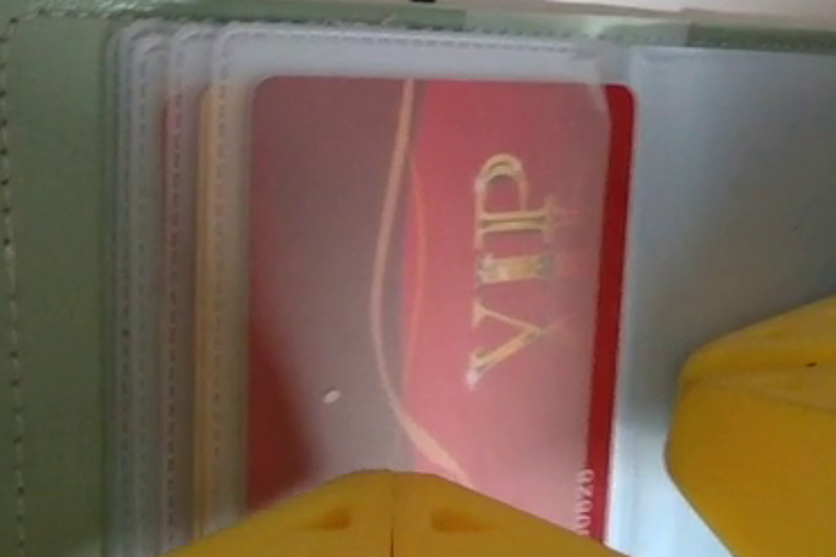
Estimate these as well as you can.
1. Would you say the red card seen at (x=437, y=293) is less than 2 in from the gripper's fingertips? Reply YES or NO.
YES
